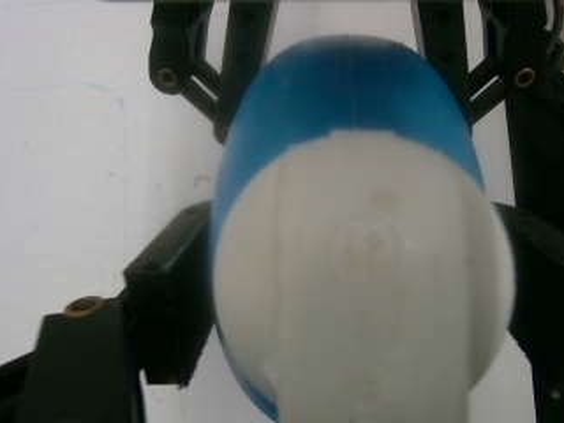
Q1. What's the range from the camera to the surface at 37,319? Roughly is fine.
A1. Estimated at 31 cm.

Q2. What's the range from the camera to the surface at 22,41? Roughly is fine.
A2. Estimated at 33 cm.

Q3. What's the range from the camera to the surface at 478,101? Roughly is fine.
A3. Estimated at 11 cm.

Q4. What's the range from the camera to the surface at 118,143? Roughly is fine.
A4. Estimated at 32 cm.

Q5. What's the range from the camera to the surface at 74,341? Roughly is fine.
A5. Estimated at 7 cm.

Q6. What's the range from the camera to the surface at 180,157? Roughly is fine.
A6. Estimated at 31 cm.

